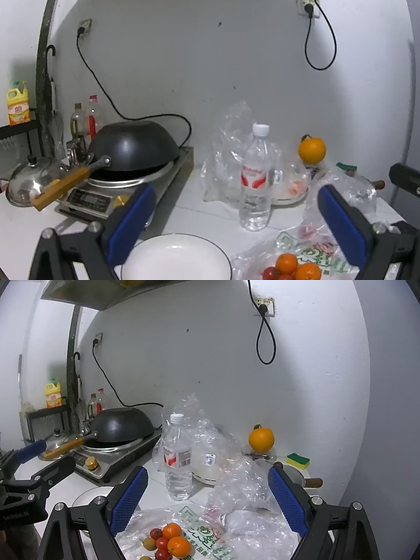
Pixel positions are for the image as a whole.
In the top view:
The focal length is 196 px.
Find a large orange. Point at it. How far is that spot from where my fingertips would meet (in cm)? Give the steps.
Where the fingertips would meet: at (234, 182), depth: about 13.1 cm
Large orange: at (312, 150), depth: about 59.8 cm
Ahead = object depth - fingertip depth = 59.8 - 13.1 = 46.7 cm
Right of the fingertips: about 24.9 cm
Down from the fingertips: about 2.7 cm
Total distance = sqrt(ahead^2 + right^2 + down^2) = sqrt(46.7^2 + 24.9^2 + 2.7^2) = 53.0 cm
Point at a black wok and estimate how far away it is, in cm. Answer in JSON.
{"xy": [134, 145], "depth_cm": 46.3}
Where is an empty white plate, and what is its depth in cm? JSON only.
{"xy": [176, 272], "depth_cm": 25.3}
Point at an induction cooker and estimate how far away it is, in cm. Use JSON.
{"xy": [108, 196], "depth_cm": 34.2}
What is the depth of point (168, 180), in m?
0.441
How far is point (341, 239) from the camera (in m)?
0.076
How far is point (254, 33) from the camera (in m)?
0.640
